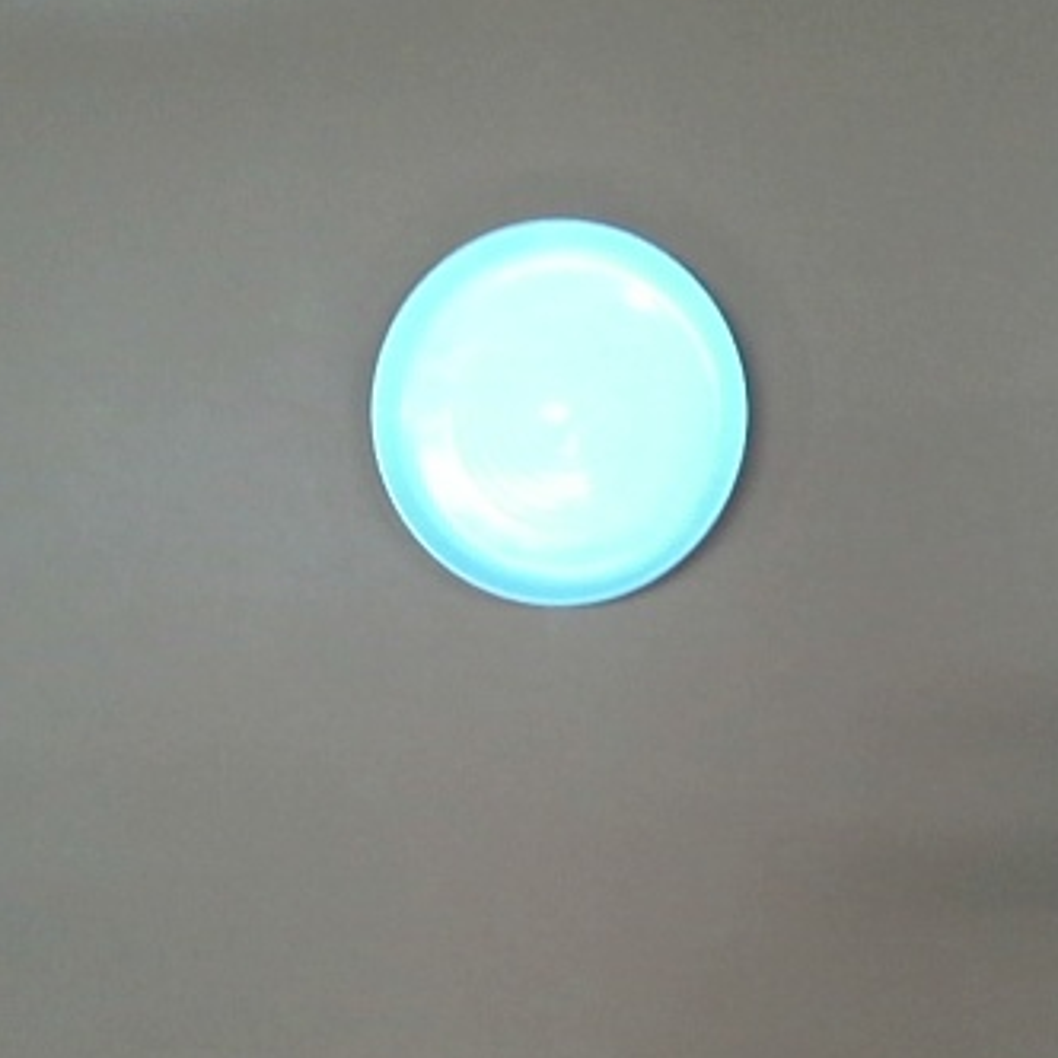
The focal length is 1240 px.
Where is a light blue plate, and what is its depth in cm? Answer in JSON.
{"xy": [562, 393], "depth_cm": 61.6}
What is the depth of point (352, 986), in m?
0.663
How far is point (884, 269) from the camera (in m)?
0.607
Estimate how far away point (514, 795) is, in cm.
64.6
